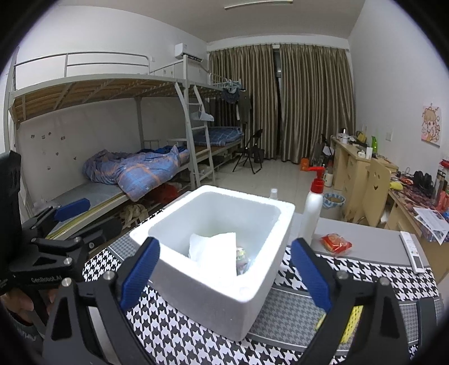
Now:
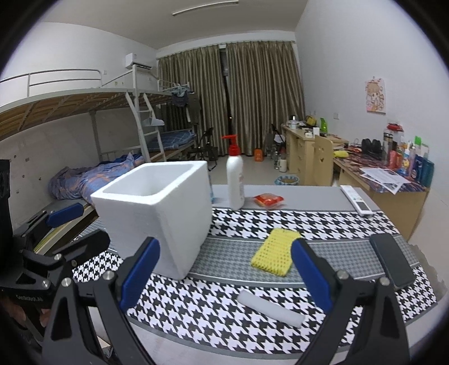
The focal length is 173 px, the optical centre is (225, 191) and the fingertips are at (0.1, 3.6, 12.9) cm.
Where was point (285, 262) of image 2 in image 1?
[349, 330]
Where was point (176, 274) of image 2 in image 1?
[235, 335]
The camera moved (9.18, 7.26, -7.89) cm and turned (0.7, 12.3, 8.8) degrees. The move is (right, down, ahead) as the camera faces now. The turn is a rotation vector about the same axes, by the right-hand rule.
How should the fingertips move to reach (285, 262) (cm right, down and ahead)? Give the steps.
Same point in image 1: (349, 330)
Lens distortion: too large to triangulate
Depth by eye ≈ 26.9 cm
Right of the camera ≈ 10.5 cm
Down from the camera ≈ 12.5 cm
From the fingertips = (right, down, depth) - fingertips = (10.5, 12.5, 26.9) - (0.1, 3.6, 12.9) = (10.4, 8.9, 14.0) cm
Between the fingers? no
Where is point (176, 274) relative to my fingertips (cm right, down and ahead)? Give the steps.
Same point in image 1: (235, 335)
Lens distortion: too large to triangulate
Depth by eye ≈ 25.8 cm
Right of the camera ≈ -8.1 cm
Down from the camera ≈ 13.9 cm
From the fingertips = (right, down, depth) - fingertips = (-8.1, 13.9, 25.8) - (0.1, 3.6, 12.9) = (-8.2, 10.3, 12.9) cm
Between the fingers? no
